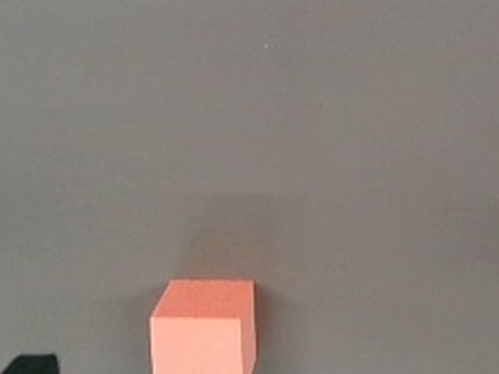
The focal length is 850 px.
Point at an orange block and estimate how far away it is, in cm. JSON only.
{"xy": [204, 318], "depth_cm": 55.6}
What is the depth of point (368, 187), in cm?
59.5
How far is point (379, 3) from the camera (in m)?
0.569
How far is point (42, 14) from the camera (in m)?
0.570
